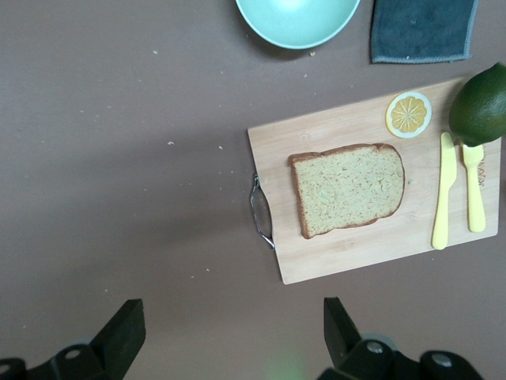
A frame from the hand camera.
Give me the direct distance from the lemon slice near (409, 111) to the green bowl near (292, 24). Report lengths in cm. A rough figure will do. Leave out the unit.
18
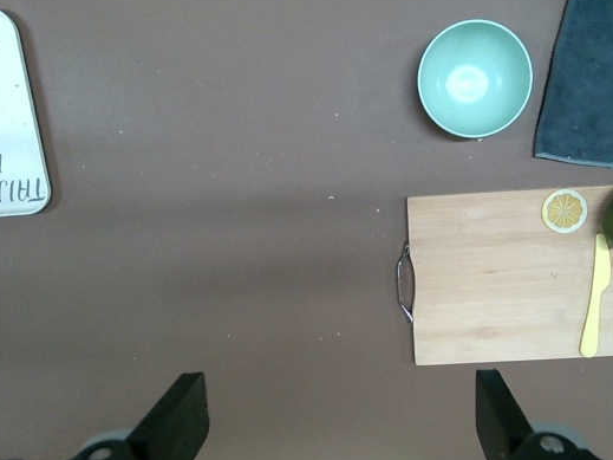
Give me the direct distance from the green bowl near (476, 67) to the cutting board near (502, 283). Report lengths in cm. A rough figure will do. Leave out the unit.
28
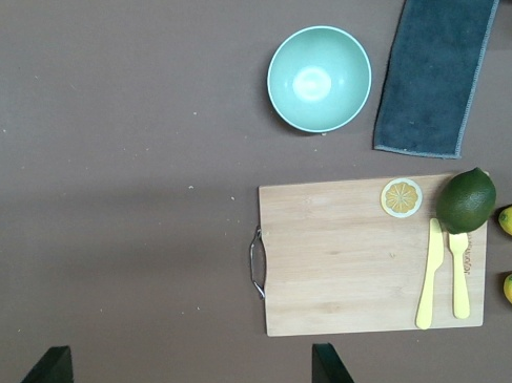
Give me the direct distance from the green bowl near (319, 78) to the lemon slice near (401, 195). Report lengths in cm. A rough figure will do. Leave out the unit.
21
